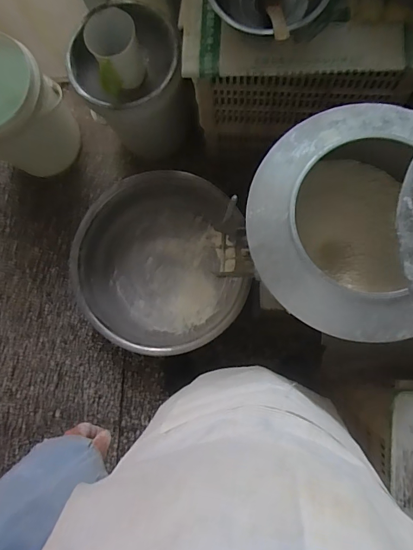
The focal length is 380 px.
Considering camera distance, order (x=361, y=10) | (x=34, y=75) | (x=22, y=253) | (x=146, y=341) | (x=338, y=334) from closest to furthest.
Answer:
1. (x=338, y=334)
2. (x=361, y=10)
3. (x=34, y=75)
4. (x=146, y=341)
5. (x=22, y=253)

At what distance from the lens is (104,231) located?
1237mm

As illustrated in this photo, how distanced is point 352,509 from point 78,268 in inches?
43.12

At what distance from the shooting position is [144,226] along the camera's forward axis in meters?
1.29

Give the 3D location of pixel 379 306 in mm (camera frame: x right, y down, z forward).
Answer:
(243, 44, 537)

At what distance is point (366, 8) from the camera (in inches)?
28.35

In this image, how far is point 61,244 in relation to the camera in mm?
1341

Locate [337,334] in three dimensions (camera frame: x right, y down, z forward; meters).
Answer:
(0.192, 0.088, 0.561)

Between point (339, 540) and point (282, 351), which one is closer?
point (339, 540)

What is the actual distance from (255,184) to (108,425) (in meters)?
1.04

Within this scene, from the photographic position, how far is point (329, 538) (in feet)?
0.61

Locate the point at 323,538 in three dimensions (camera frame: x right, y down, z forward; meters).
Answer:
(0.057, 0.128, 0.185)

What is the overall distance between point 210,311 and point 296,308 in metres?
0.73

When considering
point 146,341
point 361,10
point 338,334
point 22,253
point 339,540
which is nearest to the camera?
point 339,540

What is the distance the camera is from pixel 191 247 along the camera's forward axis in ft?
4.32

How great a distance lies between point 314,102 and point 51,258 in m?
0.98

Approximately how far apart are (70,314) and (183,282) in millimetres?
410

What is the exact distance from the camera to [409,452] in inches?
23.87

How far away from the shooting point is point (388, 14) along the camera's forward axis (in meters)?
0.71

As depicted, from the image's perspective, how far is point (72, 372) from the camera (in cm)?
131.2

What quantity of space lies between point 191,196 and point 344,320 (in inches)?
32.91

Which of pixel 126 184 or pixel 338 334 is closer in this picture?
pixel 338 334

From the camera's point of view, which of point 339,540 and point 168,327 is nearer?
point 339,540
